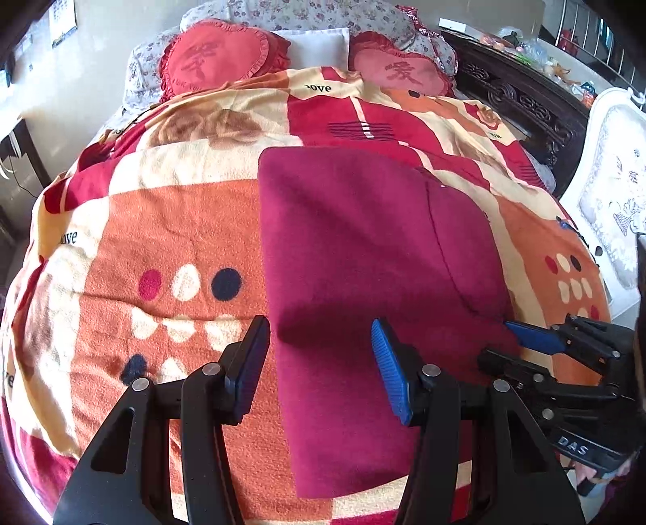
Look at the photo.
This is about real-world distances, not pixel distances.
est. distance pixel (301,158) to pixel (187,123):
264 millimeters.
more distant of pixel (337,273) / pixel (187,123):
Pixel (187,123).
distance from camera to pixel (430,315):
159 millimeters.
farther target (pixel (158,95), pixel (301,158)):
Pixel (158,95).
